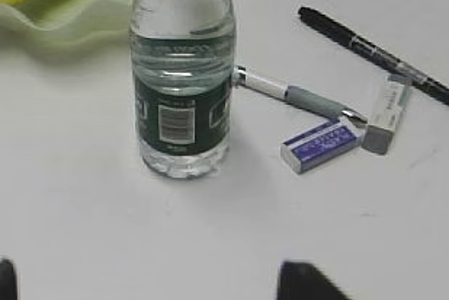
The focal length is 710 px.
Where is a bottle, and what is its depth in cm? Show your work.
Position in the image: (183, 12)
Edge pixels: (131, 39), (234, 39)
Span in the image = 234 - 131 = 103 px
Physical span: about 5.5 cm
Depth = focal length * physical span / span in the image = 710 * 5.5 / 103 = 37.9 cm
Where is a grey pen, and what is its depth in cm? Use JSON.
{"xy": [291, 95], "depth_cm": 48.1}
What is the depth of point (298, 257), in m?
0.405
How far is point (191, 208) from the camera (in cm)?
43.2
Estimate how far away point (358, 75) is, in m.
0.500
